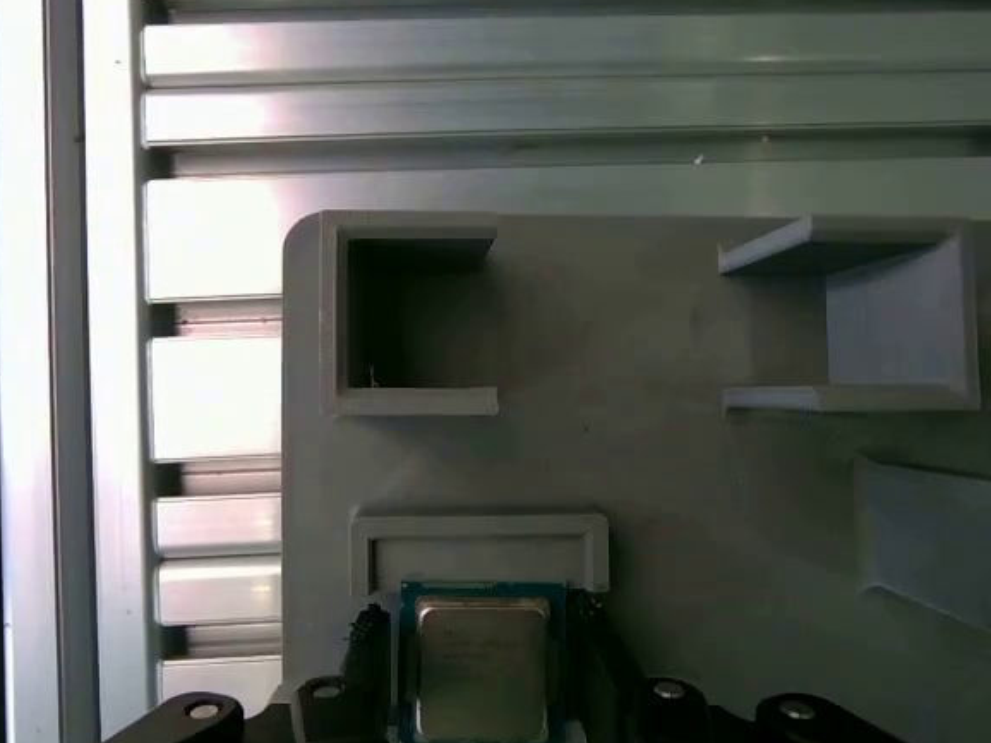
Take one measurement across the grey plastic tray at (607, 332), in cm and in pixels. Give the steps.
Physical size ≈ 14.1 cm
Opposite edges: (285, 480), (854, 488)
Size in the image = √((854 - 285)² + (488 - 480)²) = 569 px
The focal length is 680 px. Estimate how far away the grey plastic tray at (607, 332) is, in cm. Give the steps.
Distance = focal length · physical size / size in the image = 680 · 14.1 / 569 = 16.9 cm
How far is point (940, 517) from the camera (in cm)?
14.4
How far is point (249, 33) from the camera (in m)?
0.17
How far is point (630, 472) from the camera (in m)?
0.17
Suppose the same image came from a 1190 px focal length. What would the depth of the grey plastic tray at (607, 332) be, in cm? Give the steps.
Distance = focal length · physical size / size in the image = 1190 · 14.1 / 569 = 29.5 cm
